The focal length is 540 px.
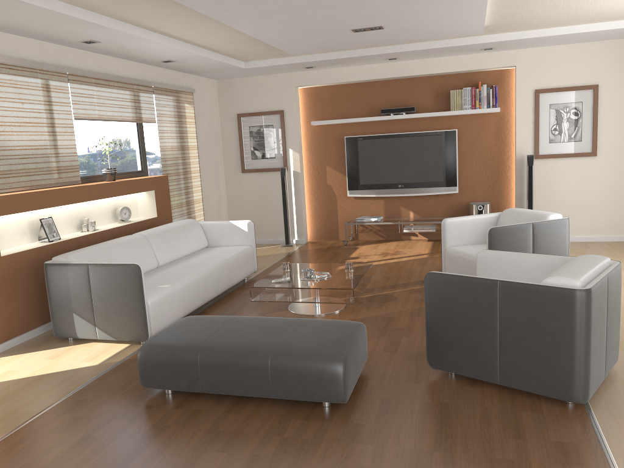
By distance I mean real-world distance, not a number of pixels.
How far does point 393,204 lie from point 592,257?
486 centimetres

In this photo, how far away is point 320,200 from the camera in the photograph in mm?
8256

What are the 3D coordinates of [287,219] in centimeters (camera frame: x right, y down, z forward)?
(-36, -21, 795)

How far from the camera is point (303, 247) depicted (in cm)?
789

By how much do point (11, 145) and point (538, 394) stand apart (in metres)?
4.33

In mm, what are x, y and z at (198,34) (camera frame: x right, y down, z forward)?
(-1117, -1961, 5310)

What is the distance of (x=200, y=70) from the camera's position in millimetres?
7078

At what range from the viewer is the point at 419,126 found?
7.67 metres

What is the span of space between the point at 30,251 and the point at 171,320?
134 cm

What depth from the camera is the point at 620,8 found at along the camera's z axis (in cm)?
527

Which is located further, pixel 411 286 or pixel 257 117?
pixel 257 117

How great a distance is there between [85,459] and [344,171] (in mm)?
6022

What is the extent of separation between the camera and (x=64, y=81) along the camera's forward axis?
5.05 m

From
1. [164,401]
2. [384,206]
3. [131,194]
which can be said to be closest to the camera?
[164,401]

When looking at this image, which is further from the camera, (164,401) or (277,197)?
(277,197)

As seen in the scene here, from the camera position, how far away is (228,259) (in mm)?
5476

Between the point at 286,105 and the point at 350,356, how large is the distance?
556 cm

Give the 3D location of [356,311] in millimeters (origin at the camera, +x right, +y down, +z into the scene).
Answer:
(386, 674, 4722)

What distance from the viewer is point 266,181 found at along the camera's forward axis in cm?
818

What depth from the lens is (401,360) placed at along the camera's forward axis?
3599 mm

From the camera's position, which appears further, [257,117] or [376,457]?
[257,117]

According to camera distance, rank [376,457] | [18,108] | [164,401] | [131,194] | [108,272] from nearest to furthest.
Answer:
[376,457] → [164,401] → [108,272] → [18,108] → [131,194]

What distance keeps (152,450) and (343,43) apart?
4558 millimetres
